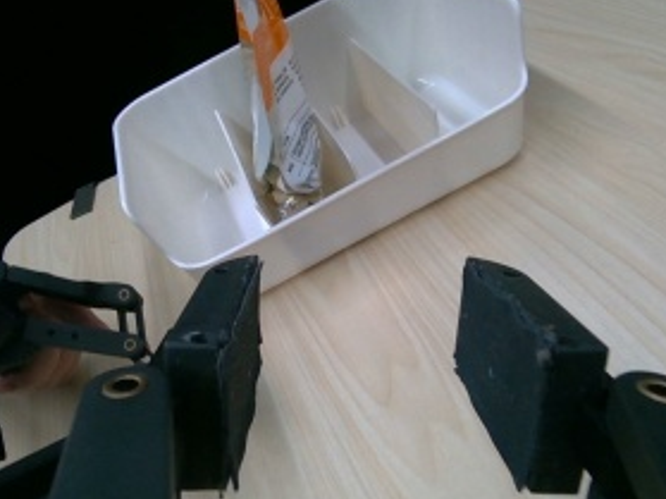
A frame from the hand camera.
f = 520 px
How far away does the spot at (576, 34) sit from the point where this was shot? Answer: approximately 0.389m
Guess how far the spot at (275, 366) is from the lens. Answer: approximately 0.282m
How much distance separates the camera from the spot at (581, 297)? Answer: approximately 0.250m
I'm trying to figure out how much farther back the spot at (660, 311) is than the spot at (196, 459). Any idea? Answer: approximately 0.159m
The spot at (213, 390) further away than the spot at (266, 342)? Write 1 for yes and 0 for no. Answer: 0
